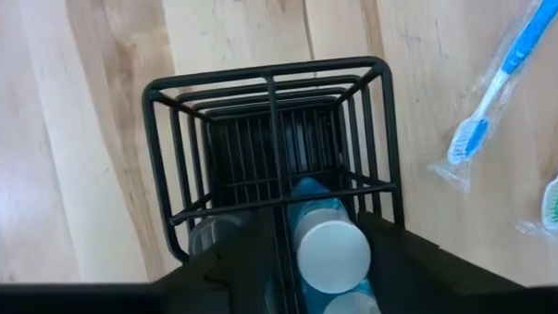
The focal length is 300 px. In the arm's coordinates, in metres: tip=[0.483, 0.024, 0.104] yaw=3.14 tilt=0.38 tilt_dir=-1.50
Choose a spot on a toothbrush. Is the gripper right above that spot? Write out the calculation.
Toothbrush: pixel (469, 133)
Going straight down, the gripper lands at: (315, 222)
Error right in the picture ≈ 0.102 m
Error up in the picture ≈ 0.044 m
Picture right, in the arm's axes = (cos(yaw), sin(yaw)) = (cos(3.14), sin(3.14)) = (-1.000, 0.002)
Picture up, in the arm's axes = (-sin(yaw), cos(yaw)) = (-0.002, -1.000)
Move = error right × picture right + error up × picture up = 0.102 × (-1.000, 0.002) + 0.044 × (-0.002, -1.000) = (-0.102, -0.044) m
New position = tip + move = (0.483, 0.024) + (-0.102, -0.044) = (0.381, -0.020) m
Distance to move = √((-0.102)² + (-0.044)²) = 0.111 m
Lined up (within 0.02 m)? 0.111 ≥ 0.02, so no
